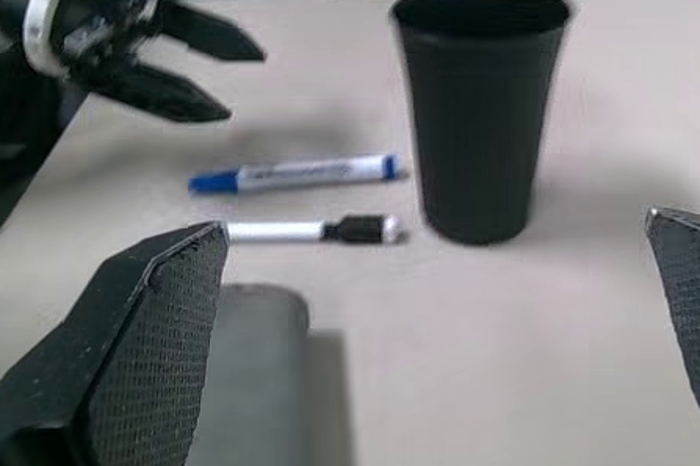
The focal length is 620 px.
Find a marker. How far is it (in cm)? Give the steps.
Pixel: (376, 168)
Opposite edges: (189, 183), (400, 166)
Size in pixels = sqrt((400 - 189)^2 + (183 - 166)^2) = 212 px
Physical size ≈ 12.9 cm
Depth = focal length * physical size / size in pixels = 620 * 12.9 / 212 = 37.7 cm
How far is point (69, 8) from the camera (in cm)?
34.3
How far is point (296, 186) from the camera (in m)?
0.38
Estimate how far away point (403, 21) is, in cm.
29.0
